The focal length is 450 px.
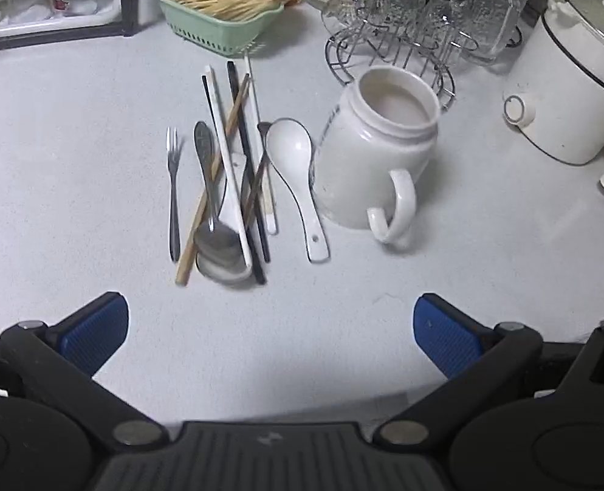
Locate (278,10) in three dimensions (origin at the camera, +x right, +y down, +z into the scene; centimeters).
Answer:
(-2.3, -25.2, 44.6)

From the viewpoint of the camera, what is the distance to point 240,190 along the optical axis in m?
0.385

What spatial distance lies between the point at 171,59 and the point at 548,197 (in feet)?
1.518

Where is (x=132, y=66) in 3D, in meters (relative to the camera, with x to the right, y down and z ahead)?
(-0.185, -0.194, 0.449)

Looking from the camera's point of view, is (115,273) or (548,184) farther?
(548,184)

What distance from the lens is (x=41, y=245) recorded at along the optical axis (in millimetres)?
332

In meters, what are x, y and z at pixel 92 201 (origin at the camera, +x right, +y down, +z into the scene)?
(-0.179, -0.035, 0.362)

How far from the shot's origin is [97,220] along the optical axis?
1.163 feet

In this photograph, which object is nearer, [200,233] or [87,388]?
[87,388]

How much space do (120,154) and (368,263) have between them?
244 millimetres

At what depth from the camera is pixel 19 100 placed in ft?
1.300

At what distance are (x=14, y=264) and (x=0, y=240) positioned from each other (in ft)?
0.094

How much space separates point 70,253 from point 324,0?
0.456 meters

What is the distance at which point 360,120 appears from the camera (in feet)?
1.034

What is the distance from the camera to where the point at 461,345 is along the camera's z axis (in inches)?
4.63

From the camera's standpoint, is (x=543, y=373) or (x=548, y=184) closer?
(x=543, y=373)

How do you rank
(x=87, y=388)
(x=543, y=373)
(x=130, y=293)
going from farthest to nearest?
(x=130, y=293) → (x=543, y=373) → (x=87, y=388)

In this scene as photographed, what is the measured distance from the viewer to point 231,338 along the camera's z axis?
334 mm

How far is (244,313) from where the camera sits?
34.5 cm

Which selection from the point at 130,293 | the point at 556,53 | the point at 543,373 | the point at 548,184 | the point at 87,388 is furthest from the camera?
the point at 548,184

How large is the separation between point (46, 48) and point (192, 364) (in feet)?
1.326

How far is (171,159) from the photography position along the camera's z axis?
399 millimetres

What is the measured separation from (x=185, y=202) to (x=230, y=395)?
0.169 meters
